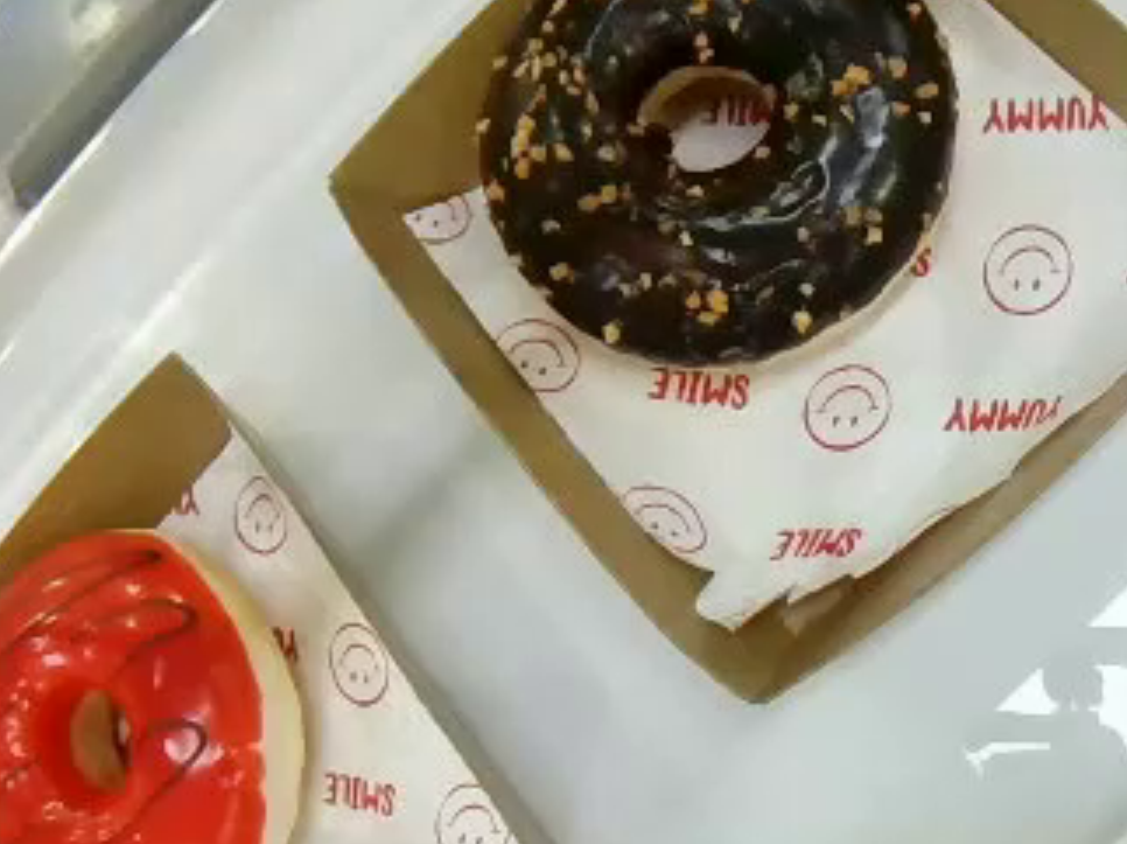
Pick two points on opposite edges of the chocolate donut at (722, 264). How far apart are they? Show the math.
Physical size ≈ 8.9 cm
Edges: (512, 251), (922, 9)
Size in the image = √((922 - 512)² + (251 - 9)²) = 476 px
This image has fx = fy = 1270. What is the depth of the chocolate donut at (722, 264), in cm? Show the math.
Distance = focal length · physical size / size in the image = 1270 · 8.9 / 476 = 23.7 cm
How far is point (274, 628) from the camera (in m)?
0.262
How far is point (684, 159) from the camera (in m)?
0.240
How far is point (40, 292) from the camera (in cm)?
29.9
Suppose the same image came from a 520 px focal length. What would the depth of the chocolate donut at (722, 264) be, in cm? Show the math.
Distance = focal length · physical size / size in the image = 520 · 8.9 / 476 = 9.7 cm
